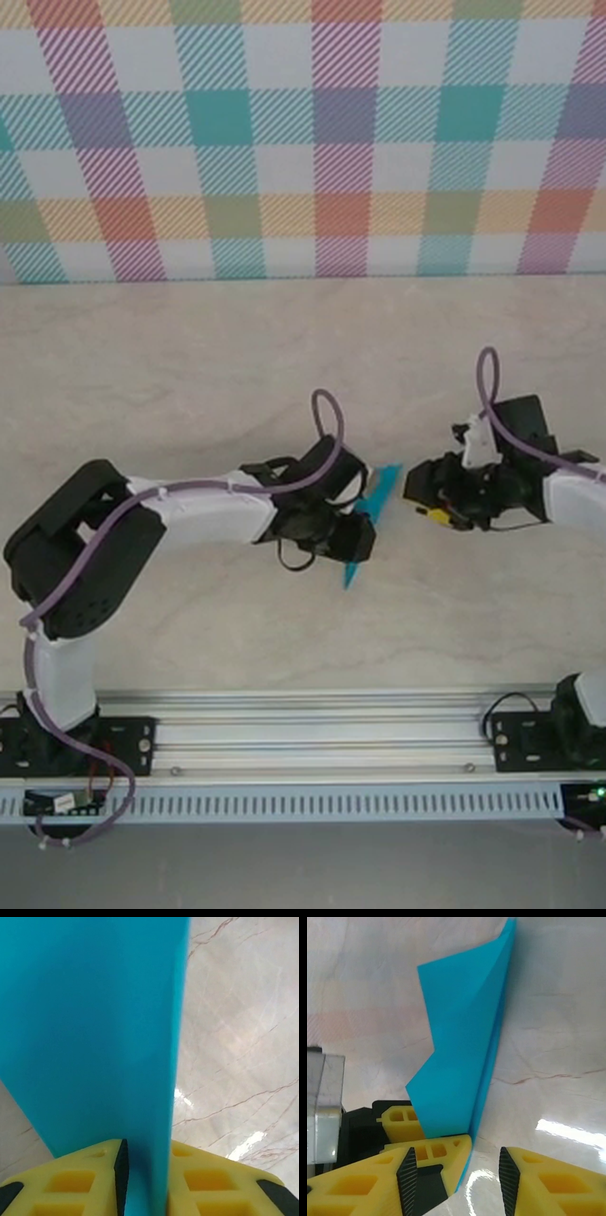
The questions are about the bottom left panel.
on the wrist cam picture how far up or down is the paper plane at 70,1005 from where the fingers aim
Up 4.8 centimetres
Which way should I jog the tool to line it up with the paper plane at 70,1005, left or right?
Left
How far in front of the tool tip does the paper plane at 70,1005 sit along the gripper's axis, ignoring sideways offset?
1.1 centimetres
